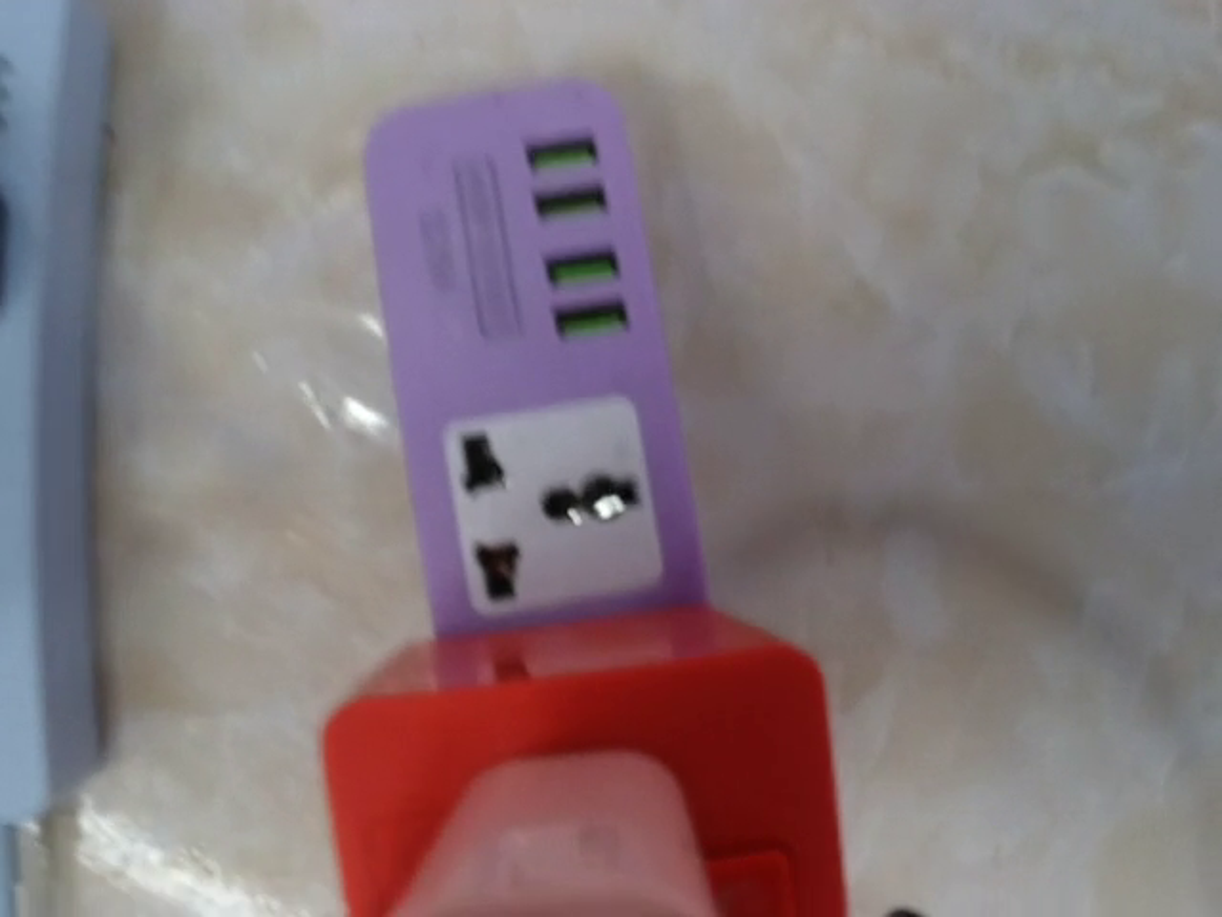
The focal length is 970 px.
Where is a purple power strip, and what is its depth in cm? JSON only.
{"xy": [520, 300], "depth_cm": 17.0}
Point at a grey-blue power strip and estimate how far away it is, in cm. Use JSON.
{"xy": [52, 39], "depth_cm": 17.3}
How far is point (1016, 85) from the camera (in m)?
0.210
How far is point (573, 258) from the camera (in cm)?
17.1
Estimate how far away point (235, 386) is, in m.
0.197
